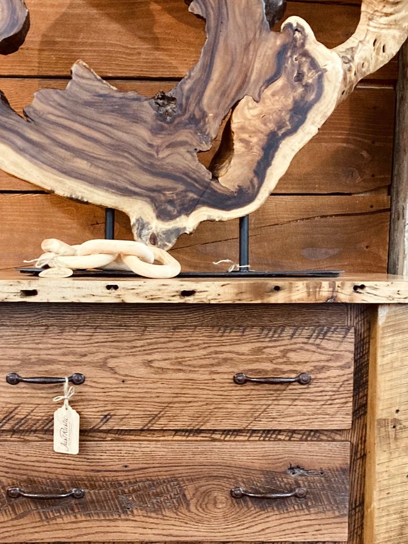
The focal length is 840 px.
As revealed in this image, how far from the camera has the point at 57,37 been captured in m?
1.80

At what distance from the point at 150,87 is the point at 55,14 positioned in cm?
24

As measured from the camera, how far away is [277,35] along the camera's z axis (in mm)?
1598

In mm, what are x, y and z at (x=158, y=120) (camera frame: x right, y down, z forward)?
(-85, -276, 1595)

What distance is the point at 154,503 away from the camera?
4.33 ft

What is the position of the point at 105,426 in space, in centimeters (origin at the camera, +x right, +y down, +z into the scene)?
(-16, 25, 131)

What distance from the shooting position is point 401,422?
1336mm

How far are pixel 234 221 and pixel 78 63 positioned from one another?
1.53ft

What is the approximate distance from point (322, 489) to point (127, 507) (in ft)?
1.05

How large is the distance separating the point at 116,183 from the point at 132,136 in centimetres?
9

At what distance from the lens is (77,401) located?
1311 mm

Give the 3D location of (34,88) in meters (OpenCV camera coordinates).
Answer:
(-0.36, -0.38, 1.80)

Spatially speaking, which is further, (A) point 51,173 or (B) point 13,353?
(A) point 51,173

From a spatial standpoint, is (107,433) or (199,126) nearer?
(107,433)

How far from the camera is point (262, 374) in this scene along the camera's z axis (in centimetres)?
133

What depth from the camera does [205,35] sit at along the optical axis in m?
1.70

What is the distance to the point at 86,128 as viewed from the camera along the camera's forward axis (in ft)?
5.22

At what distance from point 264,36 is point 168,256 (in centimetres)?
48

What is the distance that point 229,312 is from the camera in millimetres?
1329

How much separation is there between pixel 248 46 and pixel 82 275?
0.53m
